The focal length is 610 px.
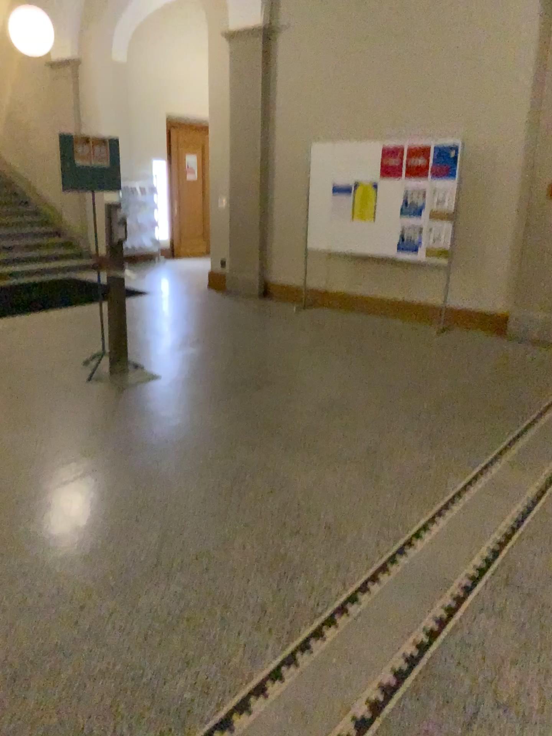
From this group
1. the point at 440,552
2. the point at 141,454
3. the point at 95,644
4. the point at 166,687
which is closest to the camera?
the point at 166,687

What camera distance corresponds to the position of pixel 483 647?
7.10ft

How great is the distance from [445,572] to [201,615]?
1.04 m

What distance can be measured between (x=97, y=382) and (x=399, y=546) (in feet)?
9.56

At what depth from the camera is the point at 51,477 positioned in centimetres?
329

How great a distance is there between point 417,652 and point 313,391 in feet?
9.13

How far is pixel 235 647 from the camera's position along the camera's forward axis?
2.12 m

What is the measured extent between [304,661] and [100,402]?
281 centimetres

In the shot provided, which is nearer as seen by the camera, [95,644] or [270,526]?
[95,644]

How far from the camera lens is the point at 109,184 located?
470 cm

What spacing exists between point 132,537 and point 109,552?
0.45ft

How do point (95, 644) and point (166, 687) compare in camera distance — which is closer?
point (166, 687)

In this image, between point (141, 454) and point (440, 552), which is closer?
point (440, 552)

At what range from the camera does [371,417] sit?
431cm

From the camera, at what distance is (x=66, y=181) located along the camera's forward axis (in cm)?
459

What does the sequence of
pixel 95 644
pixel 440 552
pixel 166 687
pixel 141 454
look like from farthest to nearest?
pixel 141 454 > pixel 440 552 > pixel 95 644 > pixel 166 687

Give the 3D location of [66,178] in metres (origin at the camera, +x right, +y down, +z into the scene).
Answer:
(-1.56, -1.36, 4.59)

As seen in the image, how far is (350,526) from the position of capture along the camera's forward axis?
9.57 ft

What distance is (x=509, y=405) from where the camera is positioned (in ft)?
15.1

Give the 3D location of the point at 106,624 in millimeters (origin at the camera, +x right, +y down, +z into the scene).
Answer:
(-606, 950, 2207)

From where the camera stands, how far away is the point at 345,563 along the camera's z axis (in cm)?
262

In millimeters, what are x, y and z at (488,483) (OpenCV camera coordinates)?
(1171, 674, 3357)

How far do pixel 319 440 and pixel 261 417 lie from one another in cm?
53
